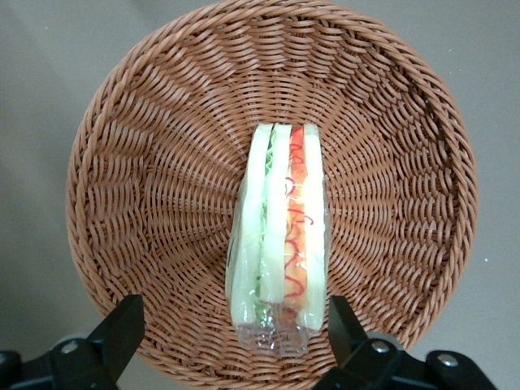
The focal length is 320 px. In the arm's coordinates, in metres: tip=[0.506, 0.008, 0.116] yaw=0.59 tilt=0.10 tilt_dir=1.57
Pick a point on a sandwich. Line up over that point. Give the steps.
Sandwich: at (280, 236)
Where the gripper would land: (238, 300)
Error right in the picture ≈ 0.024 m
Error up in the picture ≈ 0.030 m
Picture right, in the arm's axes = (cos(yaw), sin(yaw)) = (cos(0.59), sin(0.59)) = (0.831, 0.556)
Picture up, in the arm's axes = (-sin(yaw), cos(yaw)) = (-0.556, 0.831)
Move = error right * picture right + error up * picture up = 0.024 * (0.831, 0.556) + 0.030 * (-0.556, 0.831) = (0.003, 0.038) m
Target = tip + move = (0.506, 0.008) + (0.003, 0.038) = (0.509, 0.046) m
Distance to move = sqrt(0.003^2 + 0.038^2) = 0.038 m
Lined up already (within 0.02 m)? 0.038 >= 0.02, so no
